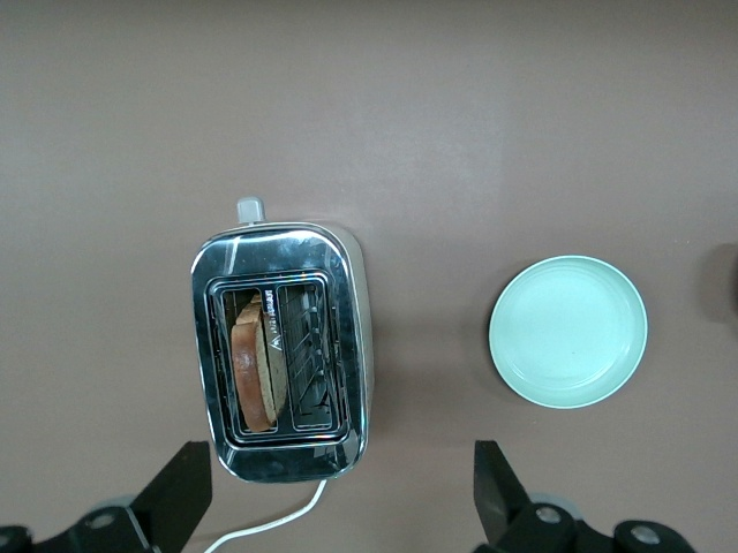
The real-world distance between the spot at pixel [565, 24] and the spot at pixel [687, 242] is approximately 31.3 centimeters.
The real-world distance between the spot at pixel [431, 61] and the spot at pixel [271, 255] is approximately 33.4 centimeters.
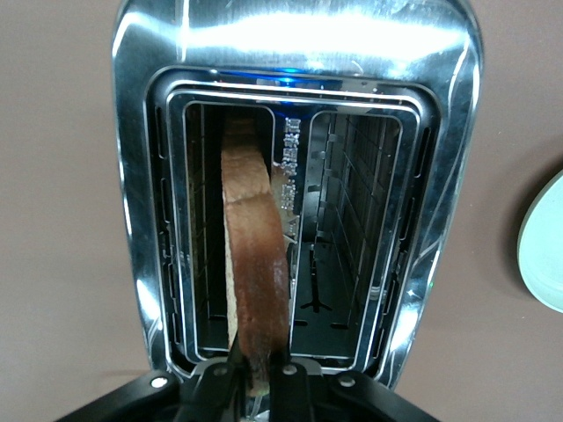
The real-world distance between the spot at pixel [207, 221] and the spot at pixel [157, 63] is approximately 7.6 centimeters.
The real-world distance between the spot at pixel [355, 323] and the spot at pixel [205, 59] is approximately 15.3 centimeters.
